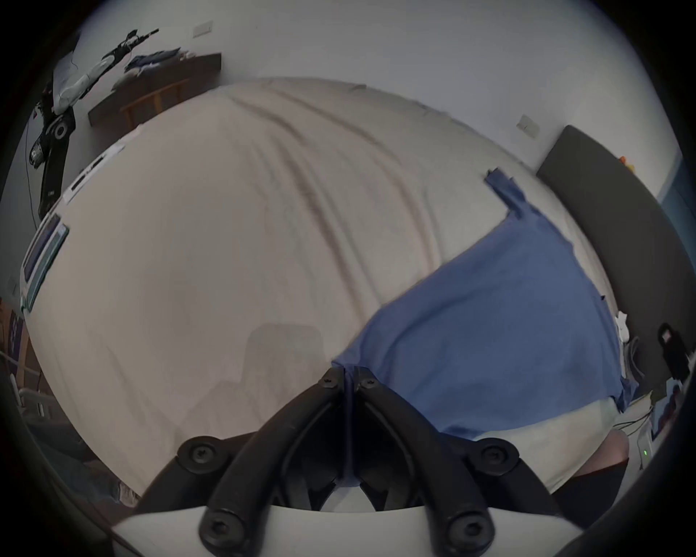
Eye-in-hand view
<question>what is distance of the surface at (230,262) to the camera
Give it in cm. Roughly is fine. Leave out the unit.</question>
<answer>14</answer>
<question>what is distance of the surface at (324,173) to the camera
Give it in cm. Roughly is fine. Leave out the unit.</question>
<answer>22</answer>
<question>what is distance of the surface at (259,192) to the camera
Give it in cm. Roughly is fine. Leave out the unit.</question>
<answer>18</answer>
